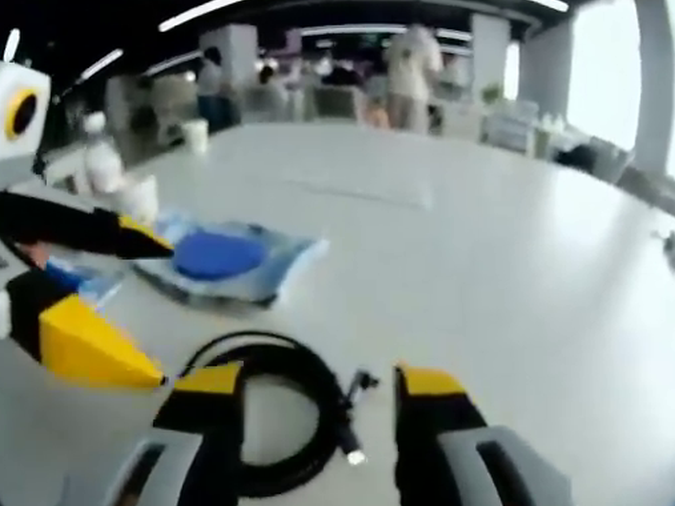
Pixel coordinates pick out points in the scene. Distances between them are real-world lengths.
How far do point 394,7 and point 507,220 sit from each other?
534.3cm

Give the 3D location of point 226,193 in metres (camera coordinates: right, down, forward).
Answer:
(-0.178, -0.096, 0.427)

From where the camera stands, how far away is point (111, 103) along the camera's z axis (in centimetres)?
323.7

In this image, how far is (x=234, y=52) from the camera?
3922 millimetres

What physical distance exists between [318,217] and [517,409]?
30.3cm

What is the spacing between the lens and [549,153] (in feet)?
6.897

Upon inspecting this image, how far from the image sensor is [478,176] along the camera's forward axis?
0.524 meters

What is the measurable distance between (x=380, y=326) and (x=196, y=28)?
5.832 meters

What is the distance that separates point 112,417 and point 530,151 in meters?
3.334

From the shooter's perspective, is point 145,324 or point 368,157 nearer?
point 145,324

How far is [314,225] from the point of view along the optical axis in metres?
0.344

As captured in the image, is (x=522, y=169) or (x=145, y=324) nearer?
(x=145, y=324)

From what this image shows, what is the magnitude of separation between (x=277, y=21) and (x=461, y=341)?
5735mm

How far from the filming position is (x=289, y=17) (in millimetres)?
3772

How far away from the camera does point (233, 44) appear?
3.818m

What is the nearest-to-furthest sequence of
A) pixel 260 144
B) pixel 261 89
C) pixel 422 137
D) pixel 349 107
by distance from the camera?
1. pixel 260 144
2. pixel 422 137
3. pixel 349 107
4. pixel 261 89

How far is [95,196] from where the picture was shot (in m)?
0.275

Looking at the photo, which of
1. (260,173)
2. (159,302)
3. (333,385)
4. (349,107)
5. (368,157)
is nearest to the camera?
(333,385)

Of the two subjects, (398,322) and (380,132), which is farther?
(380,132)

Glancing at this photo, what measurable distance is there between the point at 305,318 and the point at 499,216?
335mm

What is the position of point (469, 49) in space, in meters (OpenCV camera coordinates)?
(2.534, -3.688, 3.820)

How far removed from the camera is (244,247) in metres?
0.283

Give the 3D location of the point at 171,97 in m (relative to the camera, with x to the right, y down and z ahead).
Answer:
(-2.771, -2.631, 3.657)
